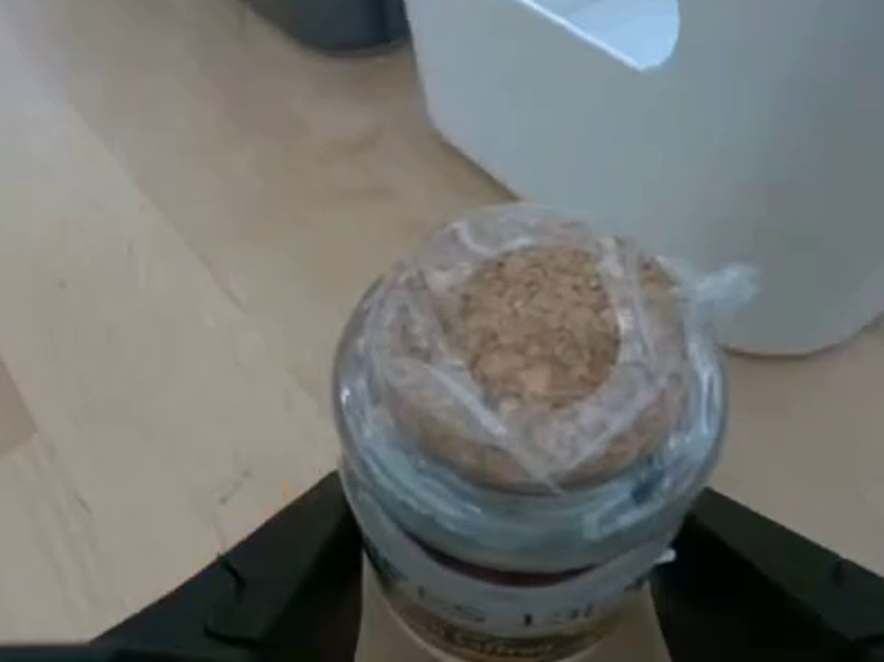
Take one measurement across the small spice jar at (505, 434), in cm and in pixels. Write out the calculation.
True span ≈ 3.5 cm
Edge pixels: (342, 344), (675, 528)
Apparent span = √((675 − 342)² + (528 − 344)²) = 380 px
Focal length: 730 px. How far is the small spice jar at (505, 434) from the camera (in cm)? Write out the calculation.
Depth = focal length × true span ÷ apparent span = 730 × 3.5 ÷ 380 = 6.7 cm
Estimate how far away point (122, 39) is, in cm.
23.1
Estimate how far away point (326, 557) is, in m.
0.077
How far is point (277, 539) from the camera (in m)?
0.080
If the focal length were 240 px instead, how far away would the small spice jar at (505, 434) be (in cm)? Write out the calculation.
Depth = focal length × true span ÷ apparent span = 240 × 3.5 ÷ 380 = 2.2 cm
